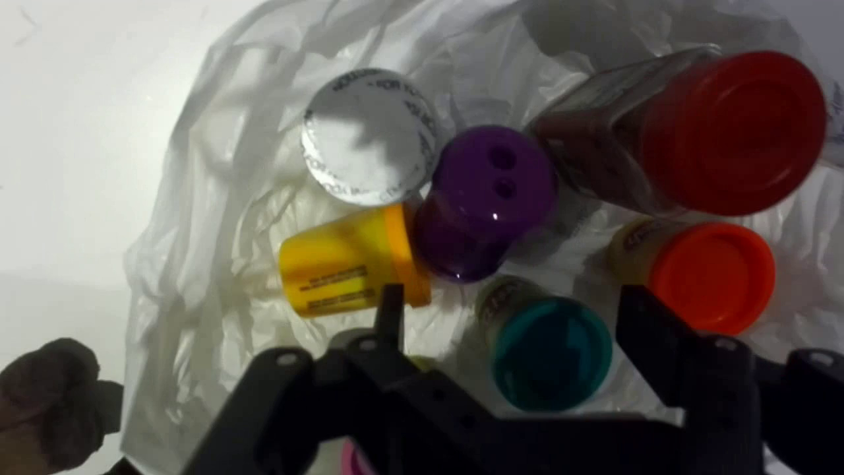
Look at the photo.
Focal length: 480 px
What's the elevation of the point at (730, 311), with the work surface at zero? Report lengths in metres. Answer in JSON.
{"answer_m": 0.054}
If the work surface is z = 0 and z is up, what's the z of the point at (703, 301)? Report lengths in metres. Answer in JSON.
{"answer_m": 0.053}
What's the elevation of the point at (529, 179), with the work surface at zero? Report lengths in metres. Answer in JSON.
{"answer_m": 0.096}
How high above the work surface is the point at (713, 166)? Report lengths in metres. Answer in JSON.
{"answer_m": 0.108}
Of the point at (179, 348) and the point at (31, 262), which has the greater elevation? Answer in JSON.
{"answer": "point at (179, 348)"}
